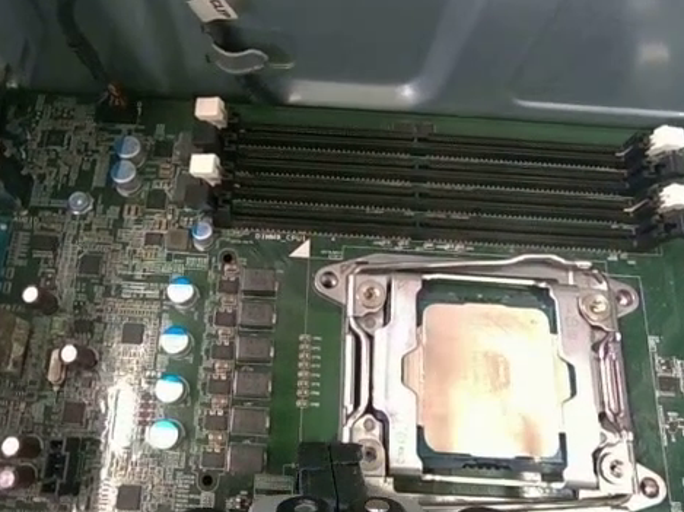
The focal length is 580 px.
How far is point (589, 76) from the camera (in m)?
0.18
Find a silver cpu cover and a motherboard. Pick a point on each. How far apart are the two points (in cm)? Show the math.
Silver cpu cover: pixel (484, 400), depth ≈ 16.4 cm
Motherboard: pixel (199, 334), depth ≈ 17.5 cm
Gap in the image plane ≈ 8.5 cm
Depth gap = 17.5 − 16.4 = 1.1 cm
Straight-line distance = √(gap in the image plane² + depth gap²) = √(8.5² + 1.1²) = 8.6 cm
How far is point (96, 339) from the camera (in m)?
0.17
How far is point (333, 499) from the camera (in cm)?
12.2
